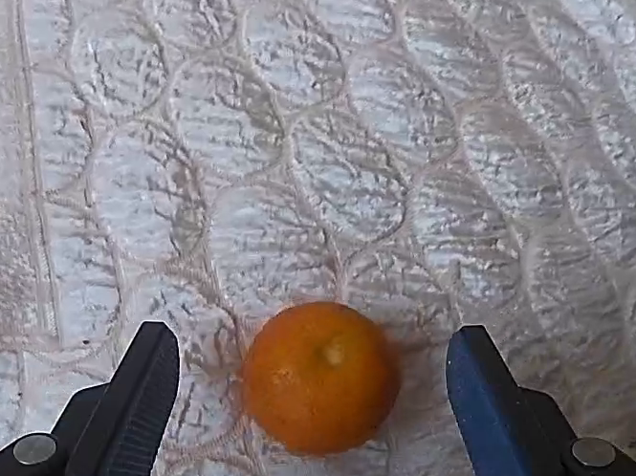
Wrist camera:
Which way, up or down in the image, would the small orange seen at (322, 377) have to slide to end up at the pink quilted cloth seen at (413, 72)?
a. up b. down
a
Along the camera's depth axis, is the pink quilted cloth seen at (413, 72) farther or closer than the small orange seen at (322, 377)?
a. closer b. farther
b
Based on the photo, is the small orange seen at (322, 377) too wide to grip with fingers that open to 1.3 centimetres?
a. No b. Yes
b
